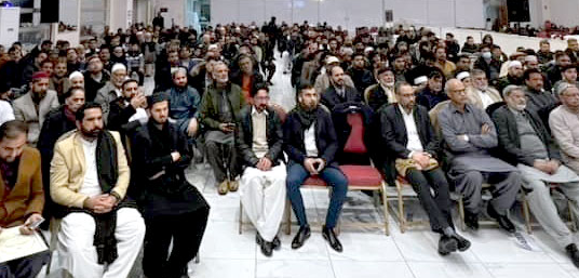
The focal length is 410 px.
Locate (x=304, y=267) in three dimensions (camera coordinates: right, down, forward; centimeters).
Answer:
(9, 89, 300)

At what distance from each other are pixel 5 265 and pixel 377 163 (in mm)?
2830

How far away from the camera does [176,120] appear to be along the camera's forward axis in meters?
4.44

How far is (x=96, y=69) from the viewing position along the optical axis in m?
4.92

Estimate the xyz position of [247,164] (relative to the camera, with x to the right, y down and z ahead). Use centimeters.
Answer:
(-36, 21, 351)

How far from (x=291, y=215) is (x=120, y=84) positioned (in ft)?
8.16

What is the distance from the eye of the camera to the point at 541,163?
351 cm

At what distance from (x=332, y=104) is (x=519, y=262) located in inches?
84.2

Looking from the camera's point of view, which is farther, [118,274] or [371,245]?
[371,245]

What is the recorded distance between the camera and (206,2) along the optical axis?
1709cm

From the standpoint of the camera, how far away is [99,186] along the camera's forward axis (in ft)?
8.60

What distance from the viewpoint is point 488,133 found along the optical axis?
368 centimetres

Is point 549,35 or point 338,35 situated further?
point 549,35

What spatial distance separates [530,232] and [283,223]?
2.00 m

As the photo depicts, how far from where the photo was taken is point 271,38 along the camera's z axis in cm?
1311

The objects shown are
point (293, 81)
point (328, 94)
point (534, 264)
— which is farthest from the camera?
point (293, 81)

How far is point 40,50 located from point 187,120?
11.6ft

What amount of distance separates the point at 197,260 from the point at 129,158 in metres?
0.87

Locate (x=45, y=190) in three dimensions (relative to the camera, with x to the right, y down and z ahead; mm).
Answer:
(-1750, 367, 2874)

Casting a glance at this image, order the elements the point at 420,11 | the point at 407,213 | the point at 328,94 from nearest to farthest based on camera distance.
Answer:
the point at 407,213 → the point at 328,94 → the point at 420,11

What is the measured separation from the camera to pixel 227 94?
14.6ft

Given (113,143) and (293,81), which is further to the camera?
(293,81)

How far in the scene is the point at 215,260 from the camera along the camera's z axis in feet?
9.97
